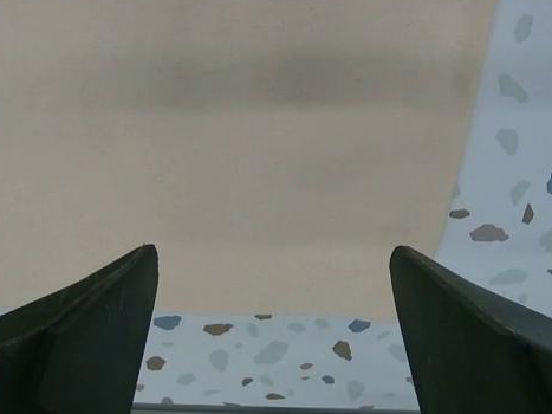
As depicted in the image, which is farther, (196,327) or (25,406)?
(196,327)

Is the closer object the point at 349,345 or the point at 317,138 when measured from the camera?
the point at 317,138

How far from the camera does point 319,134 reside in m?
0.22

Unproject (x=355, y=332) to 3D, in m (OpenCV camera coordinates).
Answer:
(0.050, 0.080, 0.295)

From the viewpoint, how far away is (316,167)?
230mm

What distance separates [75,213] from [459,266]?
0.21m

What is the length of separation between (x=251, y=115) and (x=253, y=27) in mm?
39

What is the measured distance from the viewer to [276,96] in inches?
8.30

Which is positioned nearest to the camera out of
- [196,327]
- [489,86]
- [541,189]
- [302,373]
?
[489,86]

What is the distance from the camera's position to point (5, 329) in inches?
3.20

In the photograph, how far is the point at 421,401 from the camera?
11.9 cm

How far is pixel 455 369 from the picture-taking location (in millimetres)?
96

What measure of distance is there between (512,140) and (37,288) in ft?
0.91

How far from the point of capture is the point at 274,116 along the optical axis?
0.709ft

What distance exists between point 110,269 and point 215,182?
4.73 inches

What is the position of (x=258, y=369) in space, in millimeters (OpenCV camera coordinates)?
(-12, 111, 318)

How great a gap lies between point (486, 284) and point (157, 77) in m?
0.21

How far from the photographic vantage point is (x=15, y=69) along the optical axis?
8.12 inches

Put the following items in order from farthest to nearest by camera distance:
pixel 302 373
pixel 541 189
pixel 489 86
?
pixel 302 373 > pixel 541 189 > pixel 489 86

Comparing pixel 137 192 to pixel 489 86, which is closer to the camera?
pixel 489 86

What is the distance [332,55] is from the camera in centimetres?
20.0

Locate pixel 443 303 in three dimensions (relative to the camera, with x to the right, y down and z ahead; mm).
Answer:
(37, 21, 102)

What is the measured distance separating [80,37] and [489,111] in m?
0.19
